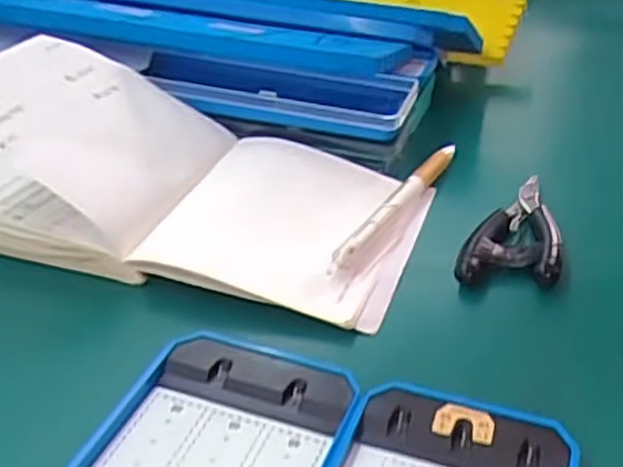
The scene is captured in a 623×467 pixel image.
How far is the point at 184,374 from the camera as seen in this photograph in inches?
12.65

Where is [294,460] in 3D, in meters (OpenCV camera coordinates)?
(-0.005, 0.087, 0.287)

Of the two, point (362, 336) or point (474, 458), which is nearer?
point (474, 458)

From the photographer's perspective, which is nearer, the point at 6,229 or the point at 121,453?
the point at 121,453

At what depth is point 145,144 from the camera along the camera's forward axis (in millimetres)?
422

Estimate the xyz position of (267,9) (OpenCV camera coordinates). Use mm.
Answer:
(-30, -159, 519)

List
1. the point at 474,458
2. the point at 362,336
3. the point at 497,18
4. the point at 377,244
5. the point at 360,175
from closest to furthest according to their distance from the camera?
the point at 474,458 → the point at 362,336 → the point at 377,244 → the point at 360,175 → the point at 497,18

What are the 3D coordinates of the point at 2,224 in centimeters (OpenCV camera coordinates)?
(-14.9, -0.5, 39.0)

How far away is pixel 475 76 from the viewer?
0.557m

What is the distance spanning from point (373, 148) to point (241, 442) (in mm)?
208

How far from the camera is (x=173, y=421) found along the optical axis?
1.007 feet

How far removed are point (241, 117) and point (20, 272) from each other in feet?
0.496

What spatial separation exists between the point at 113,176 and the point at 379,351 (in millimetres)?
162

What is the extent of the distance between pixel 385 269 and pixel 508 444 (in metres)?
0.125

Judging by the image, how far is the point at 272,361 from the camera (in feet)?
1.047

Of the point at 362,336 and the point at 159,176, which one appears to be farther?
the point at 159,176

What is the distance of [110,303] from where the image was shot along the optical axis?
1.268ft

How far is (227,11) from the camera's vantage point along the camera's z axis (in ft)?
1.737

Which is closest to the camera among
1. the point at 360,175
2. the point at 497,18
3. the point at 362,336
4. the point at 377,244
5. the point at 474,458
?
the point at 474,458

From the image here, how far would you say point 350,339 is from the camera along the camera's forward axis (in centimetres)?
34.5

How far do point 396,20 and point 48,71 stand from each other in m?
0.217

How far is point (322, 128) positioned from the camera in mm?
445

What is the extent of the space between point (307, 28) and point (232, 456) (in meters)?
0.320
